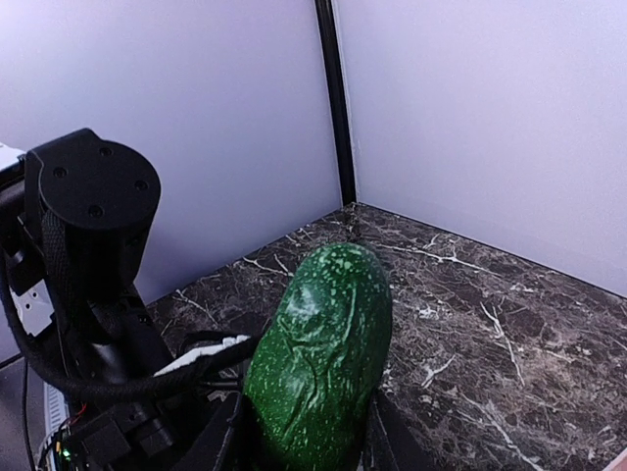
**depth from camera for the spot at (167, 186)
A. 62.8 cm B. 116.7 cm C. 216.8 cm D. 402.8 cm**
A.

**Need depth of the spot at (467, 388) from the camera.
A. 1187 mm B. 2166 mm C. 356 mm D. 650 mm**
C.

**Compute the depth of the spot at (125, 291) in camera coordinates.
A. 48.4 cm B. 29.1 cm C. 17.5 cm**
C.

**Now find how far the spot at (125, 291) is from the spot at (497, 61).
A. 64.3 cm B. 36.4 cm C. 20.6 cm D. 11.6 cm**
A.

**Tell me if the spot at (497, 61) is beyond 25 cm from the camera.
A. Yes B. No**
A.

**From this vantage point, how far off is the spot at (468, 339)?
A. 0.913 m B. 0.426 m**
B.

